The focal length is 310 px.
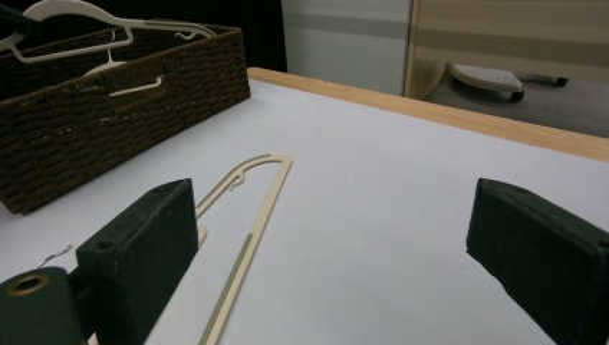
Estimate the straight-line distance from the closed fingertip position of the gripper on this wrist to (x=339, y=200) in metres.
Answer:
0.227

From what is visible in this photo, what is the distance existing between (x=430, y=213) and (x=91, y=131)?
1.337ft

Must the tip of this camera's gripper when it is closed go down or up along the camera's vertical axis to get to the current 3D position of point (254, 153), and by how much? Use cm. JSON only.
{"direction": "up", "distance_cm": 3.2}

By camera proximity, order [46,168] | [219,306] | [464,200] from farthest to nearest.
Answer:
[46,168], [464,200], [219,306]

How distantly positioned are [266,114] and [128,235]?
0.459 metres

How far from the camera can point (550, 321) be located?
0.231ft

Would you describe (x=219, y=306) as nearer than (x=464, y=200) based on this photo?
Yes

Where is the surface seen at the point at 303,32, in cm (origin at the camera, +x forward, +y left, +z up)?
(162.5, 0.1, 73.0)

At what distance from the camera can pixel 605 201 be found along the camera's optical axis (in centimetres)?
29.7

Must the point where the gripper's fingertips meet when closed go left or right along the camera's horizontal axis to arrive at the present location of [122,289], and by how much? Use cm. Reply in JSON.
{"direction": "left", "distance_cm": 4.5}

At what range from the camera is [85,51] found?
0.535 metres

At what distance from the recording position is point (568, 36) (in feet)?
3.521

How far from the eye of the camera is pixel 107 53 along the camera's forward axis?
1.932 feet

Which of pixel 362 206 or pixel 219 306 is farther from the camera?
pixel 362 206

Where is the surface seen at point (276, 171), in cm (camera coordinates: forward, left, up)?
(38.8, 3.4, 0.1)

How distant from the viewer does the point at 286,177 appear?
0.377 meters

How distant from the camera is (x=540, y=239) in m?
0.071

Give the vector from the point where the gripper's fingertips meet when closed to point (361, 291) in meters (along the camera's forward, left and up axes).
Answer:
(0.138, -0.037, -0.089)

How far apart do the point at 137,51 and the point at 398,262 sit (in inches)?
25.22

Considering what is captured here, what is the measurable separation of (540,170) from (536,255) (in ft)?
1.110

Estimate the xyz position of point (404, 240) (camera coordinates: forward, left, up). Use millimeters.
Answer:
(286, -92, -63)

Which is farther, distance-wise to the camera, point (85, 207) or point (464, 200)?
point (85, 207)

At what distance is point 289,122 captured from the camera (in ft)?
1.574

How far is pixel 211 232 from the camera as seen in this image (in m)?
0.319

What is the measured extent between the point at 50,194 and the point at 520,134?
2.013 ft

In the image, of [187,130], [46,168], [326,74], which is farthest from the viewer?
[326,74]

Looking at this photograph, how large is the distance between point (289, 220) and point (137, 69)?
0.934 ft
